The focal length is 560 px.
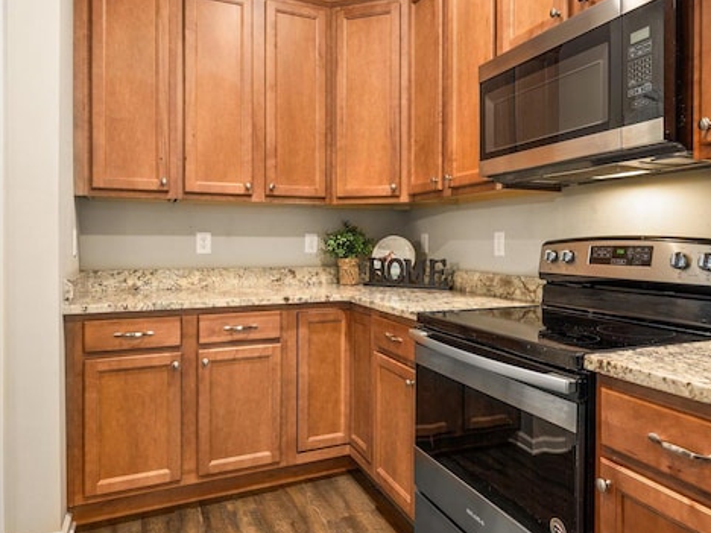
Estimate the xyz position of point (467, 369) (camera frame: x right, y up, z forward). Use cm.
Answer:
(33, -30, 163)

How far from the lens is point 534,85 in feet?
5.90

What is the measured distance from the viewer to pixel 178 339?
2.46 metres

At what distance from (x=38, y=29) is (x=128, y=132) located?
1.88 feet

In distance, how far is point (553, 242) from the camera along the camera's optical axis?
2.05 meters

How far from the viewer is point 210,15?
8.91 ft

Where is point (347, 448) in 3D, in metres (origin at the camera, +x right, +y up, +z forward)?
(-0.04, -0.89, 2.77)

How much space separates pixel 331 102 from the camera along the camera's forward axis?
2.96 metres

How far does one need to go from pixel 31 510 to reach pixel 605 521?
207 cm

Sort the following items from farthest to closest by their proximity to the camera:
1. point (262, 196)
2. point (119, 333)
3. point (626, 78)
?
point (262, 196)
point (119, 333)
point (626, 78)

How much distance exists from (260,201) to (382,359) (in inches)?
42.3

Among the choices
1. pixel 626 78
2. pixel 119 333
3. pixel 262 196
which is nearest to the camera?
pixel 626 78

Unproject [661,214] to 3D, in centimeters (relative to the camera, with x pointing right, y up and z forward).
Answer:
(100, 17, 175)

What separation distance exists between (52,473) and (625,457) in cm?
207

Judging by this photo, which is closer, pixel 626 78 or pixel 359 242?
pixel 626 78

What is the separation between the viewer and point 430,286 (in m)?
2.86

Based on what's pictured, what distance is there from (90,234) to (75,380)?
86cm

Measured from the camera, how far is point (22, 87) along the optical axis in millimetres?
2117

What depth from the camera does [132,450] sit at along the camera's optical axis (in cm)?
243

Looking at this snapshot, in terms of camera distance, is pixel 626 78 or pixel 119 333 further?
pixel 119 333

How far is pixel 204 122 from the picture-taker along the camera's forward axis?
8.98 ft

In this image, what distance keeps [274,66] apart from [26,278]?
151 cm

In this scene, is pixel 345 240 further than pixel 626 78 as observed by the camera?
Yes
